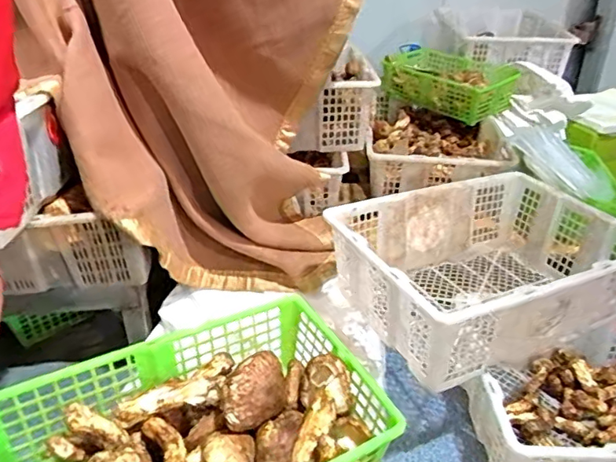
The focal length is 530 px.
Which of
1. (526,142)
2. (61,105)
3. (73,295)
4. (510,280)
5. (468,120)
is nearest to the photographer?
(61,105)

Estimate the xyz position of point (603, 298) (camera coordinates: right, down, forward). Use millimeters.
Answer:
(486, 112, 842)

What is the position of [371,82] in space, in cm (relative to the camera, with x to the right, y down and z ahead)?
(13.2, -31.0, 109.8)

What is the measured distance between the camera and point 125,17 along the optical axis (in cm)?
79.0

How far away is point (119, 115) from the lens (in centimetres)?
87.0

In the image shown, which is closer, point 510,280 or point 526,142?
point 510,280

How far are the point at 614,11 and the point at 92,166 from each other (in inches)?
75.74

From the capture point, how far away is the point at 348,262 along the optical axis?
0.938 metres

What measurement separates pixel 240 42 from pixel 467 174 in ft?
1.794

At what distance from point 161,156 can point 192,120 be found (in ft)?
0.347

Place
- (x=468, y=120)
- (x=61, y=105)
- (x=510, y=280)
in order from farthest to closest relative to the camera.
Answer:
(x=468, y=120) → (x=510, y=280) → (x=61, y=105)

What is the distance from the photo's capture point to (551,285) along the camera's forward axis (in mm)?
737

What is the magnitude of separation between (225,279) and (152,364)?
47.9 centimetres

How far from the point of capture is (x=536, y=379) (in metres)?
0.999

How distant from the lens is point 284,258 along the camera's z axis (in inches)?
40.01

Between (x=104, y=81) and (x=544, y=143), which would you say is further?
(x=544, y=143)

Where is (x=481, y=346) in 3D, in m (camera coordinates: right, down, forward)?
(0.274, 0.182, 0.824)

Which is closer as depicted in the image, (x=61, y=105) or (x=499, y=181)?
(x=61, y=105)

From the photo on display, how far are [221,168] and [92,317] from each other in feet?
1.515

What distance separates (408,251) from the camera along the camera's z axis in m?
1.043

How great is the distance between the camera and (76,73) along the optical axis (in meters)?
0.822

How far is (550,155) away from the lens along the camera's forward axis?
1.090 m

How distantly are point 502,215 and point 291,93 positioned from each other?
19.82 inches
